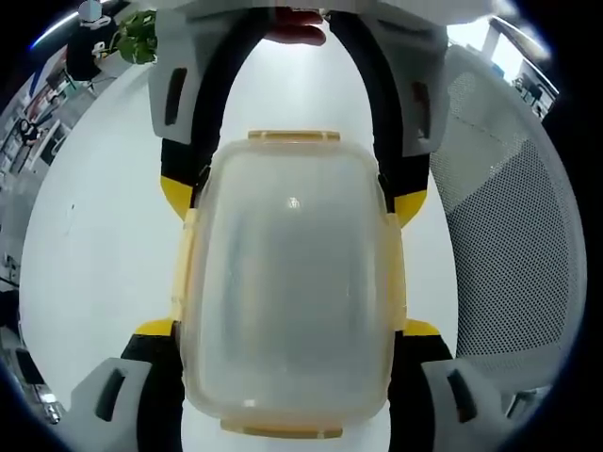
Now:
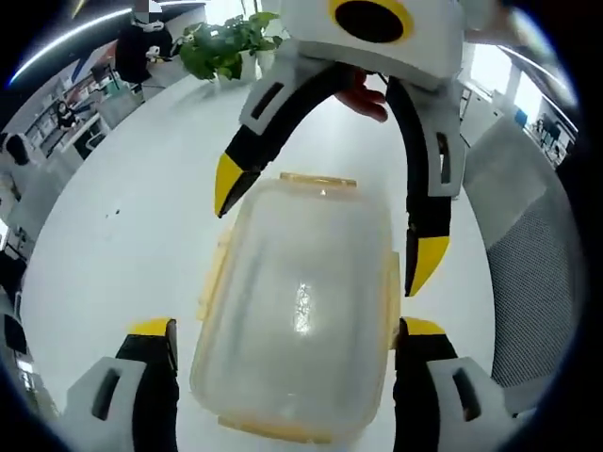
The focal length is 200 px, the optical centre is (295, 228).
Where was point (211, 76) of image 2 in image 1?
[152, 58]
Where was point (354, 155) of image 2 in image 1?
[272, 103]
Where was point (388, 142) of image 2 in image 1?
[316, 85]
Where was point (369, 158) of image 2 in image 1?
[289, 103]
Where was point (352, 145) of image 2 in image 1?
[273, 94]
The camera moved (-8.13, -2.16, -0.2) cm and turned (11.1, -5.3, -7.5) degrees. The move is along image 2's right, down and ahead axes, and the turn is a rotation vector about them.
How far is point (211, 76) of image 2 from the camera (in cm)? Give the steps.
Same point in image 1: (152, 58)
Lens distortion: too large to triangulate
Estimated depth: about 50.3 cm
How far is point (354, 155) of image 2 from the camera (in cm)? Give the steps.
Same point in image 1: (272, 103)
Lens distortion: too large to triangulate
Estimated depth: about 29.2 cm
